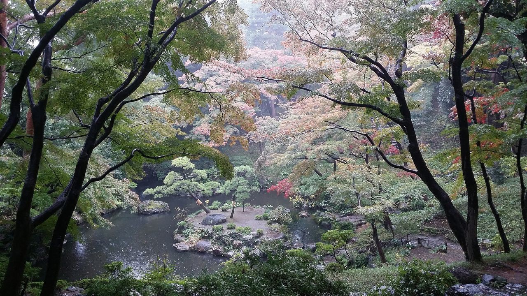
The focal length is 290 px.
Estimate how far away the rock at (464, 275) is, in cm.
410.9
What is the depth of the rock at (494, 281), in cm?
384.8
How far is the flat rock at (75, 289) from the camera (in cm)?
502.0
